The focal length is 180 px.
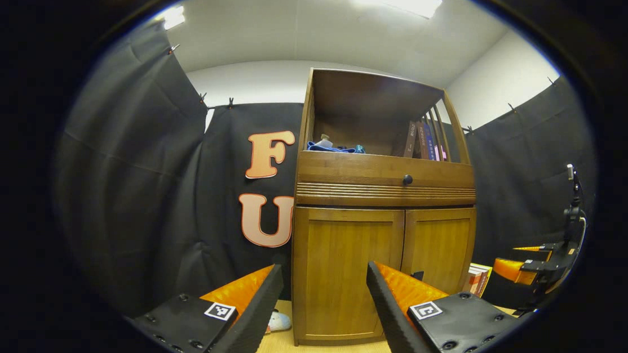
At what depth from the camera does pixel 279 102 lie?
3.680 feet

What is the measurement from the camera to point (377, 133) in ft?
2.96

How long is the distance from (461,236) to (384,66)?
2.73 meters

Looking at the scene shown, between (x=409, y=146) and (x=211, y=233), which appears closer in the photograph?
(x=409, y=146)

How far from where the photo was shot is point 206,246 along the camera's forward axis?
775mm

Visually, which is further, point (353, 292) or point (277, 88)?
point (277, 88)

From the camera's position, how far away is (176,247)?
0.60 metres

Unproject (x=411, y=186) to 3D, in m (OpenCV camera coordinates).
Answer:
(0.255, 0.028, 0.423)

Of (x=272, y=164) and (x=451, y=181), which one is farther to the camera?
(x=272, y=164)

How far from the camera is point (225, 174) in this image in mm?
957

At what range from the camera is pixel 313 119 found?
764mm

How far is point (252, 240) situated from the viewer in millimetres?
894

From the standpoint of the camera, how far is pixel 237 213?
91.9 centimetres

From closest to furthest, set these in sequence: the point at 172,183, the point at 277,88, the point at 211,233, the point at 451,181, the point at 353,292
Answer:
the point at 353,292 < the point at 451,181 < the point at 172,183 < the point at 211,233 < the point at 277,88

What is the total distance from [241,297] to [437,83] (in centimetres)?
330.3

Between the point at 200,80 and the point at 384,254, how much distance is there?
3.35 metres

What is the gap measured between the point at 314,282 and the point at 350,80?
0.83m

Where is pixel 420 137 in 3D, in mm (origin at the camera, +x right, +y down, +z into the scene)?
(467, -203, 678)

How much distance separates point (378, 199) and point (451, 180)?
0.823ft

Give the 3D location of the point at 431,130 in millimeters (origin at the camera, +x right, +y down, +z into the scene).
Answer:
(542, -249, 687)

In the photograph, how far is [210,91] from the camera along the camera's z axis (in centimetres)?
206.3

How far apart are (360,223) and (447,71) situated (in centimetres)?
294.1

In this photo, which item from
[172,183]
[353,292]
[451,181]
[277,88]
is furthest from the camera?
[277,88]
